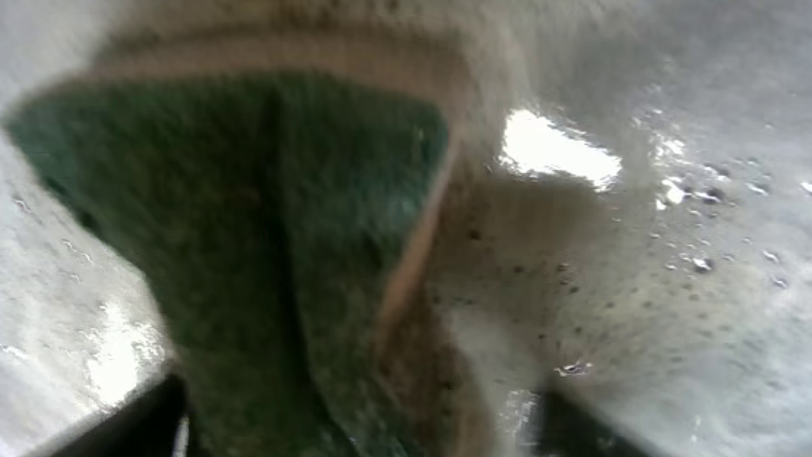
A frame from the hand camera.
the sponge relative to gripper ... 16 mm left, then 52 mm up, then 3 mm back
